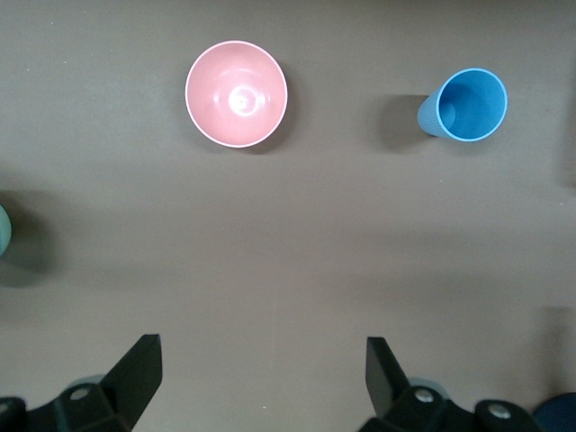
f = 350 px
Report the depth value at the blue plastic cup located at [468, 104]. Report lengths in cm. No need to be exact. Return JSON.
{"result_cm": 47}
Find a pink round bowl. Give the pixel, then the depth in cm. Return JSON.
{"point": [236, 91], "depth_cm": 49}
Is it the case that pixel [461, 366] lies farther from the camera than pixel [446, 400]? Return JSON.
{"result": true}
